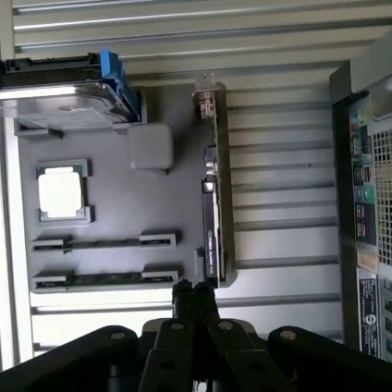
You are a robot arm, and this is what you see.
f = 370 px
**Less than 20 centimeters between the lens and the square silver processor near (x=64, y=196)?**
no

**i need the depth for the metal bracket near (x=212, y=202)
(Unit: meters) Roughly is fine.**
0.30 meters

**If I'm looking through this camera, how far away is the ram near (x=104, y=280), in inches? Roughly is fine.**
14 inches

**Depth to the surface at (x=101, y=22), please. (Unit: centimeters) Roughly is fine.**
37 centimeters

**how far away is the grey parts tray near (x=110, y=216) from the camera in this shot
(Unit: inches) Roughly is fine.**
14 inches

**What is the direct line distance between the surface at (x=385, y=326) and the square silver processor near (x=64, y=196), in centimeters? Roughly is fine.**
33 centimeters

